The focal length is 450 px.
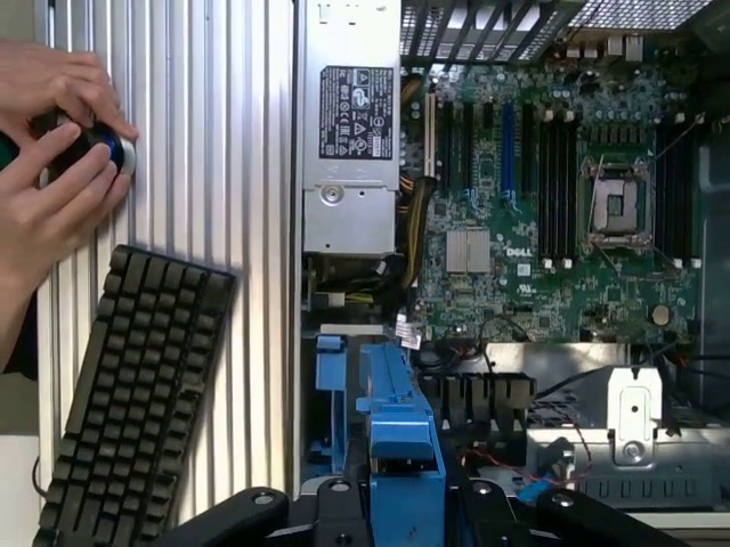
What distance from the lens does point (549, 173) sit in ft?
1.510

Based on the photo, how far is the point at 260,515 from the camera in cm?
8.8

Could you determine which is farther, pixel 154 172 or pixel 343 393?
pixel 154 172

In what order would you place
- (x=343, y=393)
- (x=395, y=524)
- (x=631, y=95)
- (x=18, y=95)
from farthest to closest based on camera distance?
(x=631, y=95), (x=18, y=95), (x=343, y=393), (x=395, y=524)

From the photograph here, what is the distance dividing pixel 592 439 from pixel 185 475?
1.304ft

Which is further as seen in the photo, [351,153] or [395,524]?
[351,153]

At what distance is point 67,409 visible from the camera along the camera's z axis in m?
0.471

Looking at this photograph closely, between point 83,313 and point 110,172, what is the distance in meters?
0.153

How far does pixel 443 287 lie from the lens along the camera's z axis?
458mm

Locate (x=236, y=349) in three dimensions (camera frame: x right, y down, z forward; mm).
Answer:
(-134, 74, 472)

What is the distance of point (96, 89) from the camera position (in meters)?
0.425

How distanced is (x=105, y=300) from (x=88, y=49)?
0.266m

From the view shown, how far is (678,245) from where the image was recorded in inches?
18.31

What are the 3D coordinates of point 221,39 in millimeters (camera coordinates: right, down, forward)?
(-149, -251, 465)

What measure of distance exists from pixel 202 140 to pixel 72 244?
0.164m

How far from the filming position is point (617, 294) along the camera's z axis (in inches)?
18.37

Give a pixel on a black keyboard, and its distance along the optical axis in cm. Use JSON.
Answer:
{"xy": [131, 389], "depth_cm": 43.6}

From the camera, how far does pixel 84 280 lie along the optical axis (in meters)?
0.467

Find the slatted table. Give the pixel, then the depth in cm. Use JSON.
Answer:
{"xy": [228, 136], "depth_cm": 46.7}

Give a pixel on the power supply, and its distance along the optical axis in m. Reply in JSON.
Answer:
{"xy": [351, 127], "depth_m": 0.308}

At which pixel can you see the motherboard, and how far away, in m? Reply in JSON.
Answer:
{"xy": [549, 195], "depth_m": 0.460}
